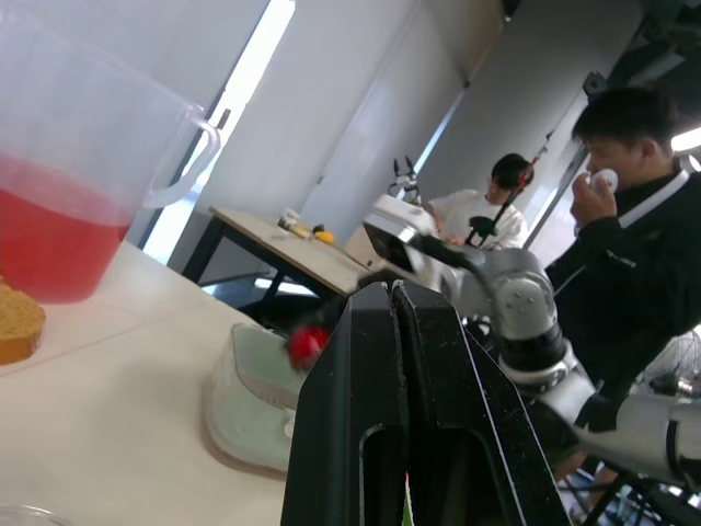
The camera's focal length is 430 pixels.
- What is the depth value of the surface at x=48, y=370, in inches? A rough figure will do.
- I'd say 14 in.
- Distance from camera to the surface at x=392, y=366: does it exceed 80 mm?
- no
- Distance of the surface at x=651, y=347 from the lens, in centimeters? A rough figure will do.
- 90 cm from the camera.
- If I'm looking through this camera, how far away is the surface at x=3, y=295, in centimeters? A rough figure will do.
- Roughly 38 cm.
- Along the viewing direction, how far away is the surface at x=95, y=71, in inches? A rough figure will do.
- The depth is 16 in.
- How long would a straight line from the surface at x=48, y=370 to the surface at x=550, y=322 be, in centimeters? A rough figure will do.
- About 43 cm, straight-line.
